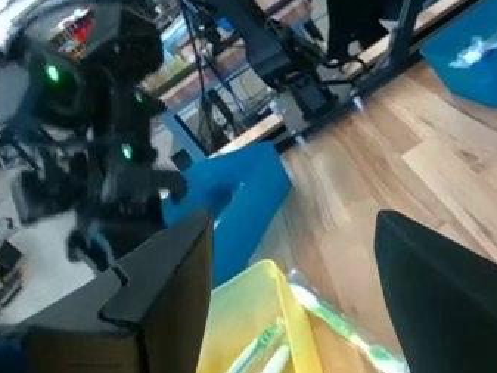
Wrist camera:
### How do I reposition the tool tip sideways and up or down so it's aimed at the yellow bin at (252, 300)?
0 inches to the left, then 9 inches down

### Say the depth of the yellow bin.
18 inches

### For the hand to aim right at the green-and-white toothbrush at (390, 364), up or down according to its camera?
down

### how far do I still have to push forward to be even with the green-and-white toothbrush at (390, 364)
7 inches

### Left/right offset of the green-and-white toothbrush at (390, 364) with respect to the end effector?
3 inches to the right

